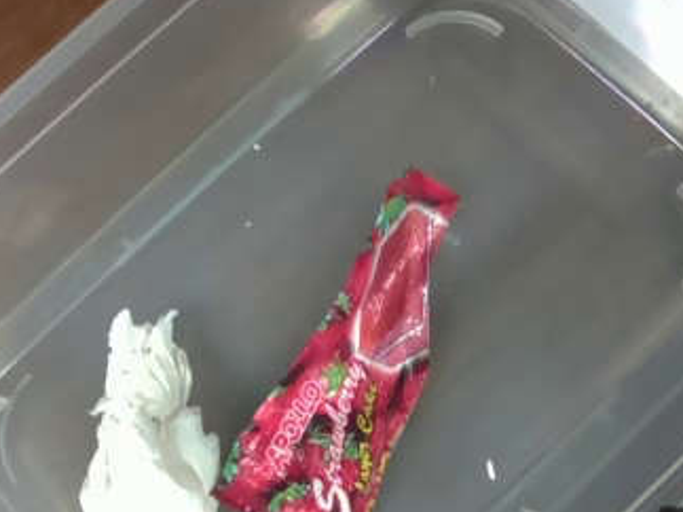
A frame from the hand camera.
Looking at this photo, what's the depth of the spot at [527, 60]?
The depth is 0.287 m.

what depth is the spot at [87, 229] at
0.261 m.

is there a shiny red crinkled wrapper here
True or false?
True.

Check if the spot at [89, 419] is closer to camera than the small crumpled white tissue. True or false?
False.

